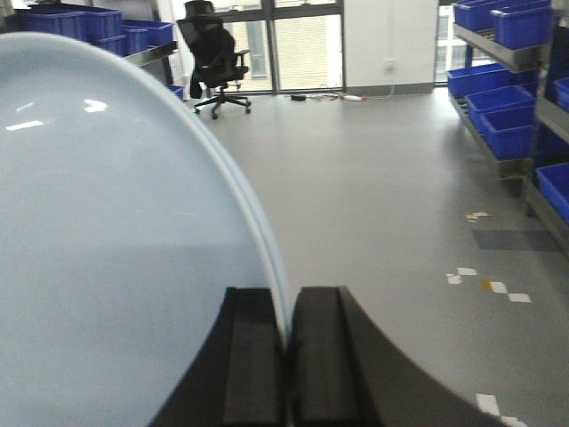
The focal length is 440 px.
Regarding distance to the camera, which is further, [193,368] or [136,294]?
[136,294]

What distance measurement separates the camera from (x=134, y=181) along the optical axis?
14.2 cm

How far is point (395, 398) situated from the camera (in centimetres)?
7.0

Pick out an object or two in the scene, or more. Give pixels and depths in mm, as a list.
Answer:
- plates (116,249): 148 mm

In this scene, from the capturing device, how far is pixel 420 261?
6.098 feet

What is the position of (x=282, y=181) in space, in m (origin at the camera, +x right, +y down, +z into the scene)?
(-0.008, -0.103, 2.806)

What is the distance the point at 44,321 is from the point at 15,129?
6.9 cm

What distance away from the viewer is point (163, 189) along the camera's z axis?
0.140 metres

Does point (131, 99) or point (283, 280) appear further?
point (131, 99)

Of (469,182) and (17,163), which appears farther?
(469,182)

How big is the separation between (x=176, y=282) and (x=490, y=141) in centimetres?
250.3

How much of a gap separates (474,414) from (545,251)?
209.5 centimetres

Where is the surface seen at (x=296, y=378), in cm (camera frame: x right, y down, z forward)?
(0.2, 3.5, 8.5)

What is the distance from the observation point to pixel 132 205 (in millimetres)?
144

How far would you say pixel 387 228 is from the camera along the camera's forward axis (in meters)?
2.150

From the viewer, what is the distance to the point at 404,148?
3193 mm

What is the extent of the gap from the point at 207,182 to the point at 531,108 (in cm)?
271.5

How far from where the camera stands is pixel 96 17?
8.818 ft
